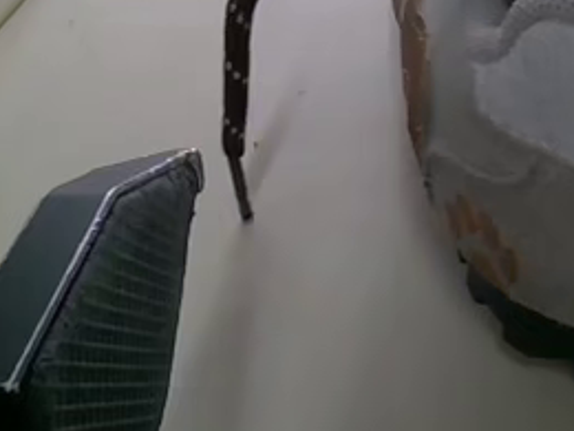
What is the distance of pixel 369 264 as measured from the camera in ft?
0.497

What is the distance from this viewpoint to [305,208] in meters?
0.165

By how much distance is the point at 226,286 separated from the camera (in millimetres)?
157

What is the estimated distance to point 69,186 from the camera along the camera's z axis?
0.279 feet

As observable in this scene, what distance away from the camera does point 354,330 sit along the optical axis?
0.468 feet

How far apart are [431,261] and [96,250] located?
0.274ft

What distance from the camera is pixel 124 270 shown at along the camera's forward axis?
8.0cm

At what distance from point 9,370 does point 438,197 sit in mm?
70

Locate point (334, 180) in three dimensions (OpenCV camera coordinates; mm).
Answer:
(9, -7, 168)

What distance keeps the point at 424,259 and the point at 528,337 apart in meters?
0.026

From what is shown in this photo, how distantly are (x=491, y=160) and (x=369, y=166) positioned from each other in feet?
0.208

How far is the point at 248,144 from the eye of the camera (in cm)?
18.3

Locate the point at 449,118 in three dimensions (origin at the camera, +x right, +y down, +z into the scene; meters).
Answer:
(0.020, -0.013, 0.107)

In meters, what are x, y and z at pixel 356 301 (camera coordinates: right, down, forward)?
(0.012, 0.014, 0.147)

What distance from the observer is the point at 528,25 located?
0.090 m

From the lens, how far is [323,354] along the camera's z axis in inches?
5.56
